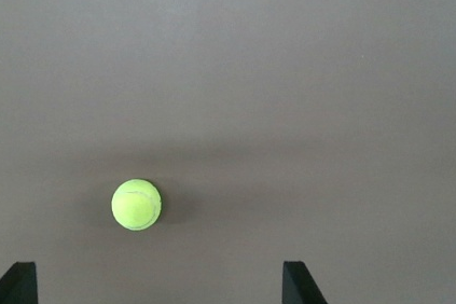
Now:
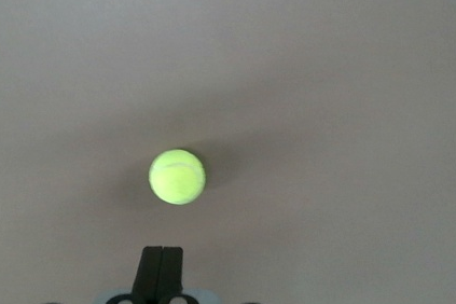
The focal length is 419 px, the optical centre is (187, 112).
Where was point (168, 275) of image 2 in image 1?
on the gripper
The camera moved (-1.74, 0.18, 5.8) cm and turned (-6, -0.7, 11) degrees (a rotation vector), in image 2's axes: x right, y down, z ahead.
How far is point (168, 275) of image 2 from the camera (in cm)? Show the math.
Same point in image 1: it moves with the camera, so can't triangulate
Estimated depth ≈ 13.7 cm
